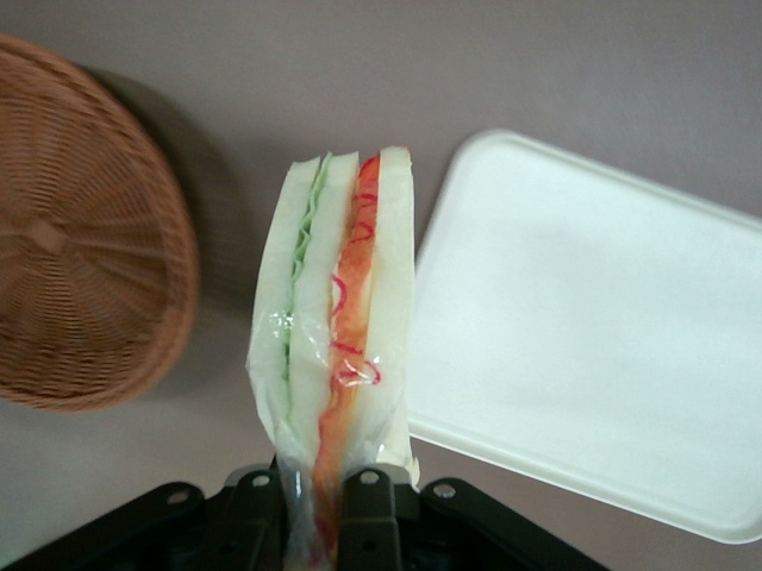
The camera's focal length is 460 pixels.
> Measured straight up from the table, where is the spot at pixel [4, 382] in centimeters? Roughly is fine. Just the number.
4
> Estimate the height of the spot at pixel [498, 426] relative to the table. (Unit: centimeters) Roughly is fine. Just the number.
0
